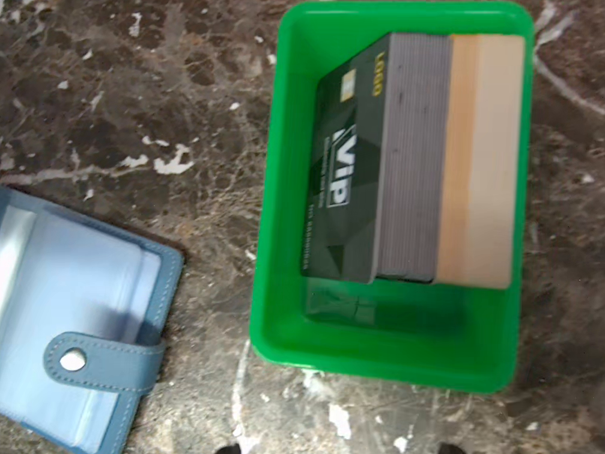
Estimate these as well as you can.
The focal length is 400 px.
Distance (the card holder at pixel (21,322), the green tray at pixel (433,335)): 20.6 cm
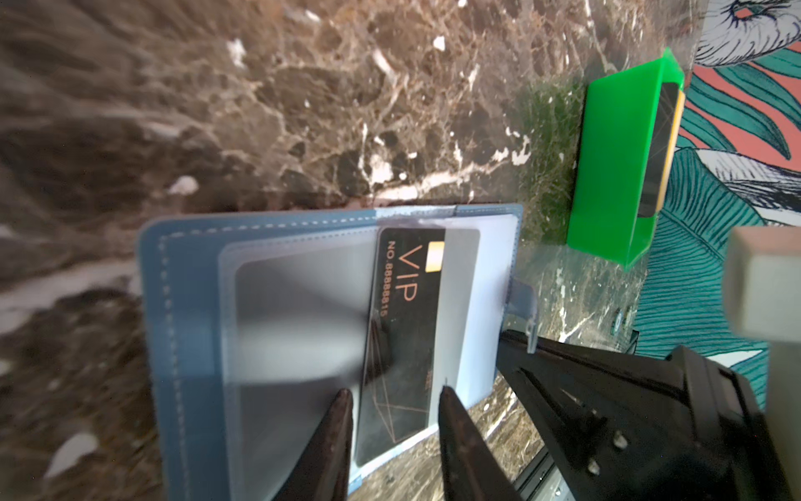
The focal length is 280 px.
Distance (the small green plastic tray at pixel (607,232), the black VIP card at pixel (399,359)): 17.8 cm
